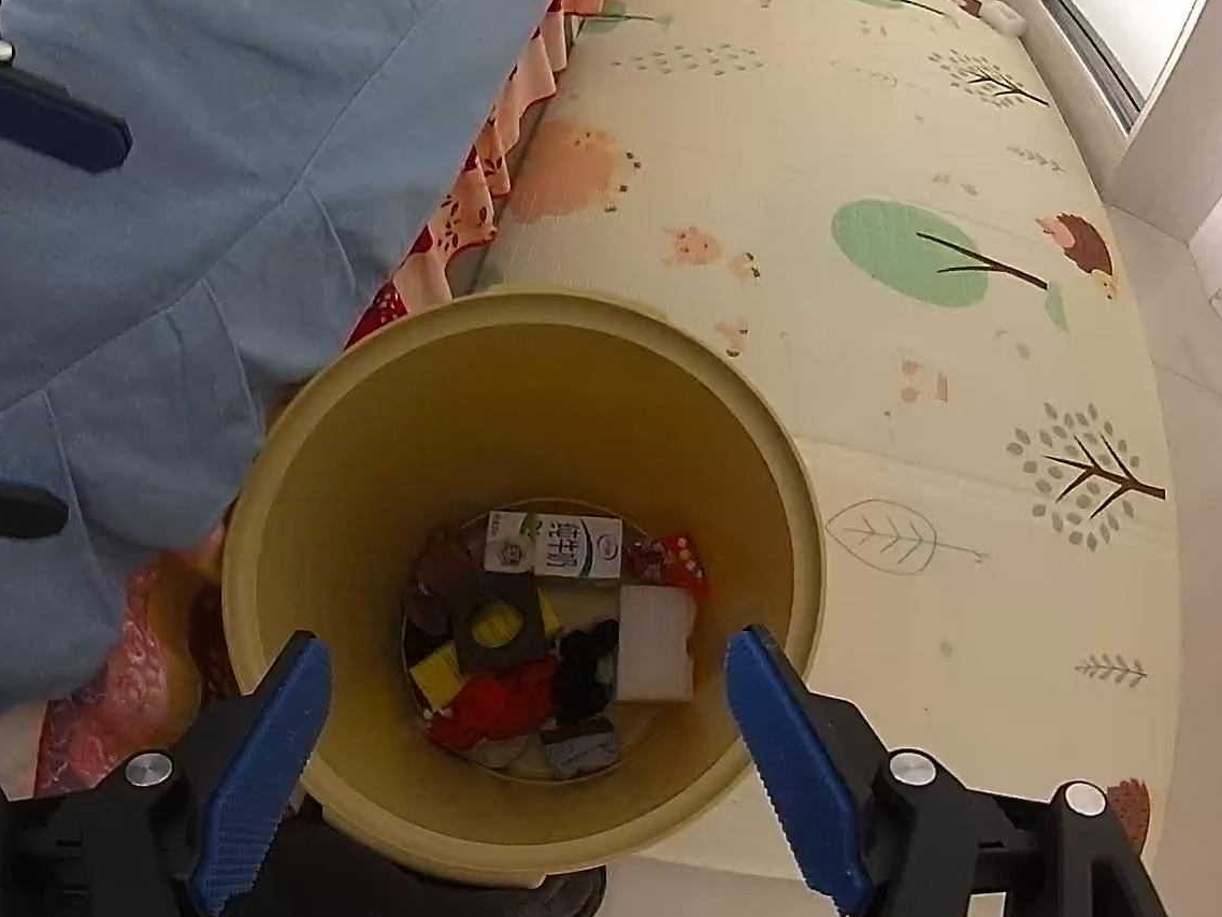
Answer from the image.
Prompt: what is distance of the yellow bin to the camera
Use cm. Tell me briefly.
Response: About 42.0 centimeters from the camera.

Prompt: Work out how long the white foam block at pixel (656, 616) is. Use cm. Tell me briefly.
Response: Estimated 8.4 centimeters.

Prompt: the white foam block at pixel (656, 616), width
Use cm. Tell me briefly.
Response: Somewhere near 5.2 centimeters.

